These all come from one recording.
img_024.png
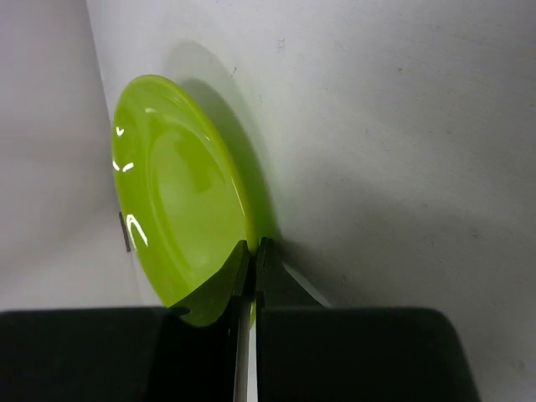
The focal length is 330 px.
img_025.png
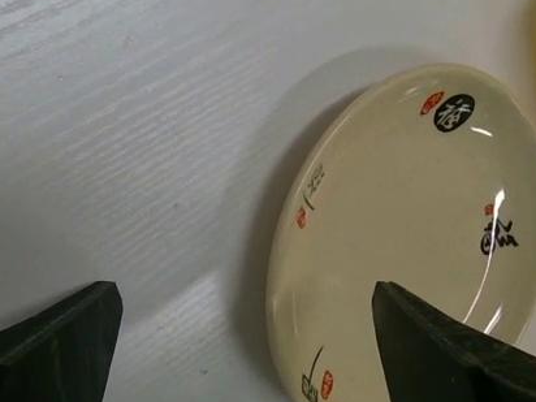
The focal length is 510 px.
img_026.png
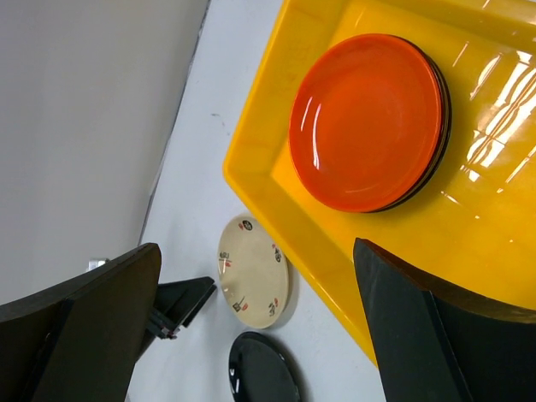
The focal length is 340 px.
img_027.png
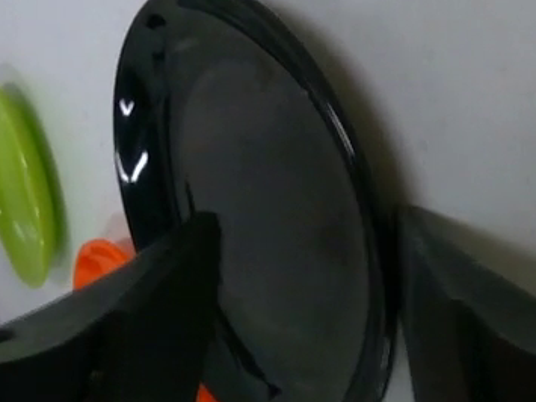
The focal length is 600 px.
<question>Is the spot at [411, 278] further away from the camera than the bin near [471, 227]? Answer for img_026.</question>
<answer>Nope.</answer>
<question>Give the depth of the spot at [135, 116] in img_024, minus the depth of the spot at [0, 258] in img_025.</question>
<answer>70 millimetres.</answer>
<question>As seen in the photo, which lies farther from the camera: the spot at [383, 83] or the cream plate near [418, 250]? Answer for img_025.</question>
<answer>The cream plate near [418, 250].</answer>
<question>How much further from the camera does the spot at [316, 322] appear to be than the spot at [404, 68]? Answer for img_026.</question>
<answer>121 millimetres.</answer>
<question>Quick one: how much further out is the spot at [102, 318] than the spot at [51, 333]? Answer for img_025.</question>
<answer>29 millimetres.</answer>
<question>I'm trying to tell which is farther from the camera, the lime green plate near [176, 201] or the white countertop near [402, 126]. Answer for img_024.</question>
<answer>The lime green plate.</answer>
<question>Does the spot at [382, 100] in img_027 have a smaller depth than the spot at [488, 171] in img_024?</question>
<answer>Nope.</answer>
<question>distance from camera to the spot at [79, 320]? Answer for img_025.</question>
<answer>114 millimetres.</answer>
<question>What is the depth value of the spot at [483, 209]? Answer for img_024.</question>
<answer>66 millimetres.</answer>
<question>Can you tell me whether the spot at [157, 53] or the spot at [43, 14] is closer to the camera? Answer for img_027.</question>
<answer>The spot at [157, 53].</answer>
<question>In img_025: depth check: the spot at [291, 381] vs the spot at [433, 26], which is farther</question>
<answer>The spot at [433, 26].</answer>
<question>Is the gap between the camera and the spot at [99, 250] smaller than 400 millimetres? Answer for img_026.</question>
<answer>Nope.</answer>
